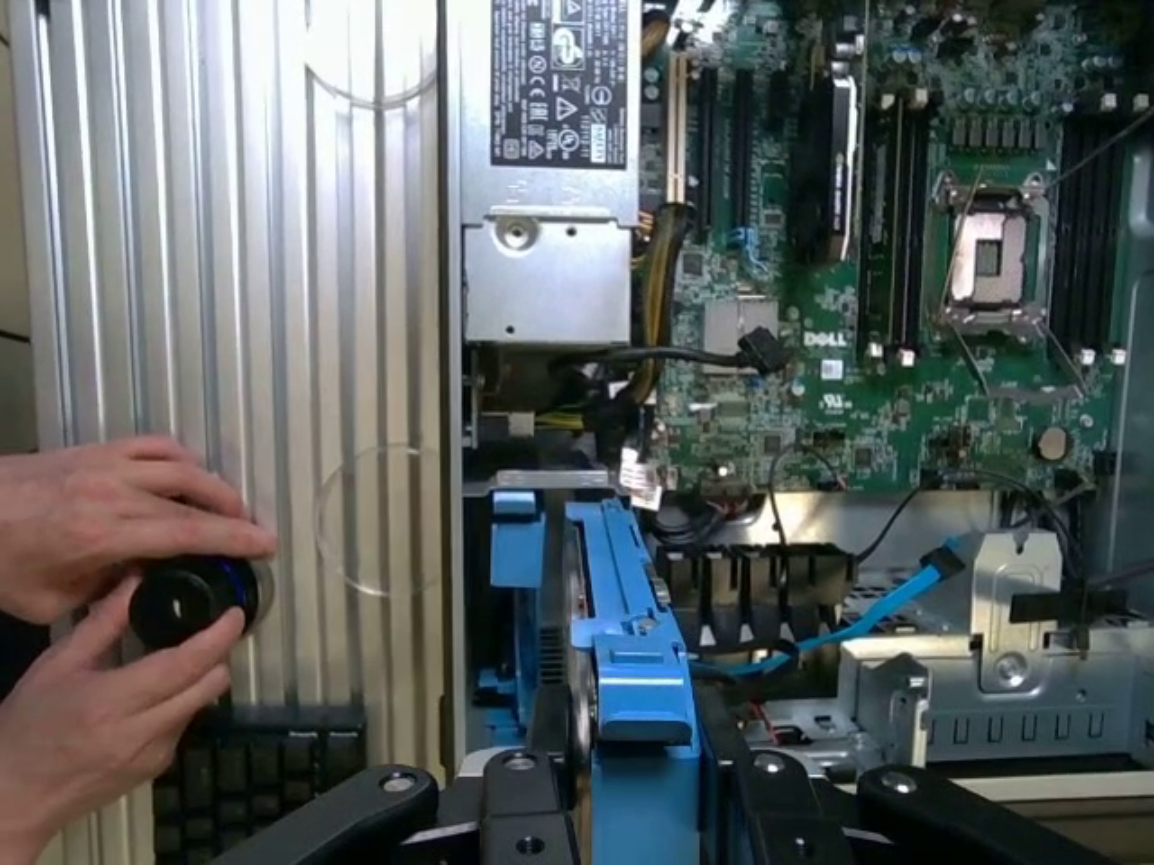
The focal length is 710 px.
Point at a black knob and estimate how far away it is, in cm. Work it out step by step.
Position in the image: (181, 604)
Endpoints: (191, 555), (205, 627)
Size in the image = sqrt((205 - 191)**2 + (627 - 555)**2) = 73 px
Real size ~ 4.1 cm
Depth = focal length * real size / size in the image = 710 * 4.1 / 73 = 39.9 cm
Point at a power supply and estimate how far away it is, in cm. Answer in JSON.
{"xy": [552, 179], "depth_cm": 26.1}
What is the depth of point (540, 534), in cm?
28.5
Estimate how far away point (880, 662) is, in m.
0.357
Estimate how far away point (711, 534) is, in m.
0.435
